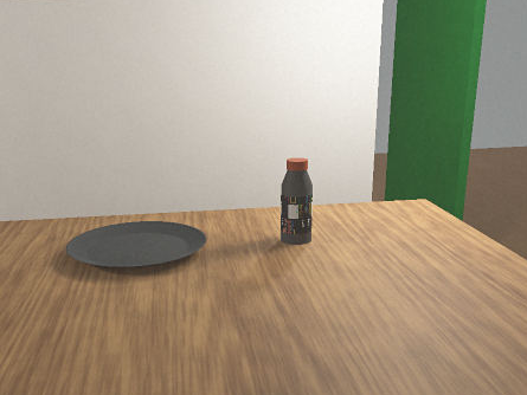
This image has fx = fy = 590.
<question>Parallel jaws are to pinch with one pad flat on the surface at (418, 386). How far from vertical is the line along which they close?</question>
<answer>Approx. 0 degrees.</answer>
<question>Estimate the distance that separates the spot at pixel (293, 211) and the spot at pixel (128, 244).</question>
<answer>Approx. 24.4cm.</answer>
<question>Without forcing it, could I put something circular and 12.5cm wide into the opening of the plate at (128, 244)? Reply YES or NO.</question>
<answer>YES.</answer>
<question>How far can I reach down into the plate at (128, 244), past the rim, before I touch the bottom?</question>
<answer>Approx. 1.1cm.</answer>
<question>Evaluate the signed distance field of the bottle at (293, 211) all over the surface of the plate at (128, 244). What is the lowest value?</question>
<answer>Approx. 11.1cm.</answer>
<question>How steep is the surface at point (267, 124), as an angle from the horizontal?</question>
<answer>Approx. 90 degrees.</answer>
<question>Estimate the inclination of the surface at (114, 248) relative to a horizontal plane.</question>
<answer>Approx. 0 degrees.</answer>
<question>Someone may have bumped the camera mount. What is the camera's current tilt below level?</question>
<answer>Approx. 15 degrees.</answer>
